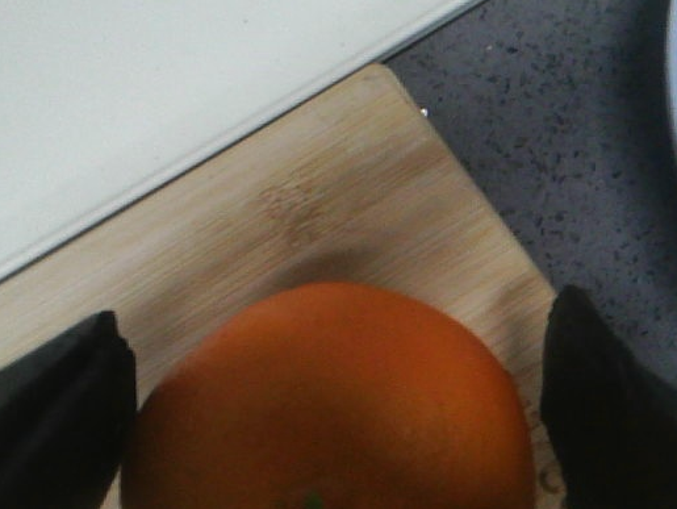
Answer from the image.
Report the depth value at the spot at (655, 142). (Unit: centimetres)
about 17.7 cm
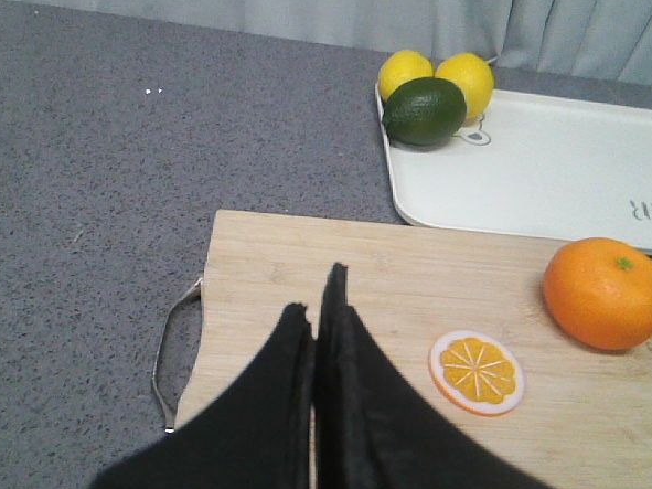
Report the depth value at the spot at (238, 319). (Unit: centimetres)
about 33.7 cm
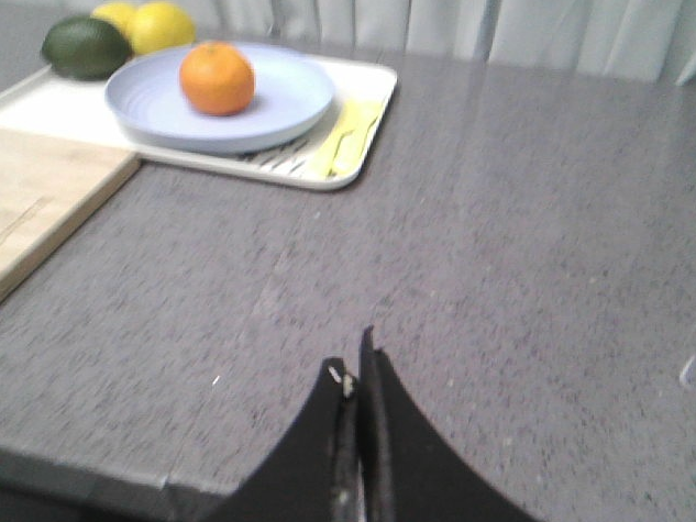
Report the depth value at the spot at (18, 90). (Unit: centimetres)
about 56.1 cm
